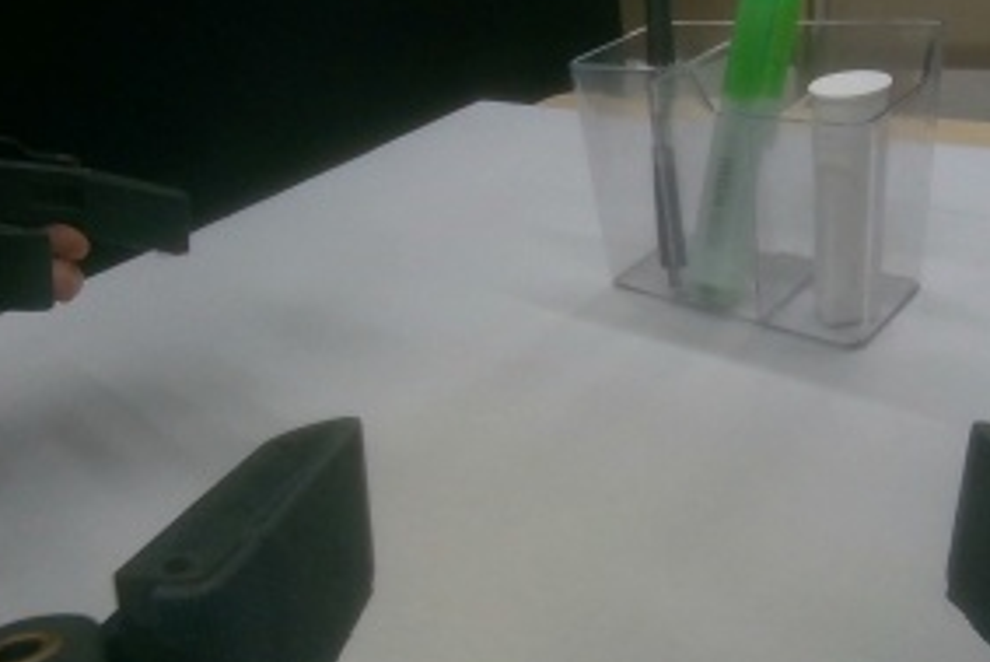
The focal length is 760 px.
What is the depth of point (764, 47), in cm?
28.8
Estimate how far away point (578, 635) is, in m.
0.21
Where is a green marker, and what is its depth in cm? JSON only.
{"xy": [722, 253], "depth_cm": 30.2}
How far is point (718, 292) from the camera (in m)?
0.32
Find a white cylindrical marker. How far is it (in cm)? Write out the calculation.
Pixel: (851, 96)
Opposite edges: (850, 71), (850, 323)
Span in pixels = 323 - 71 = 252 px
Physical span ≈ 8.7 cm
Depth = focal length × physical span / span in pixels = 760 × 8.7 / 252 = 26.2 cm
